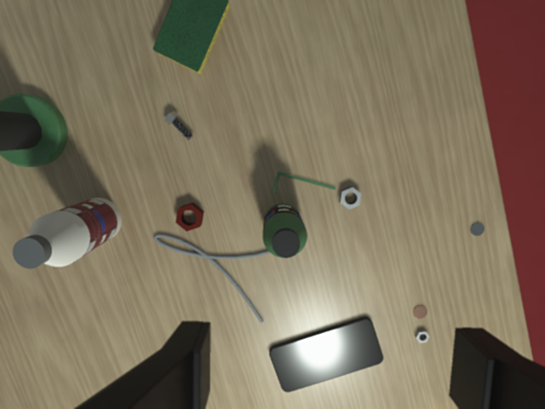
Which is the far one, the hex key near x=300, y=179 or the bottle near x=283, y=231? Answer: The hex key.
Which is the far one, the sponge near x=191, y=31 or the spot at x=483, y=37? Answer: The spot at x=483, y=37.
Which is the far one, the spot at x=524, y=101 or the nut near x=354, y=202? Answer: The spot at x=524, y=101.
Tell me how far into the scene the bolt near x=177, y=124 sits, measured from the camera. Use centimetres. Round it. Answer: 50 cm.
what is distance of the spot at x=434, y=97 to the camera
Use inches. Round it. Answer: 20 in.
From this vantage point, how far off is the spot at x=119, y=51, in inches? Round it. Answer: 20 in.
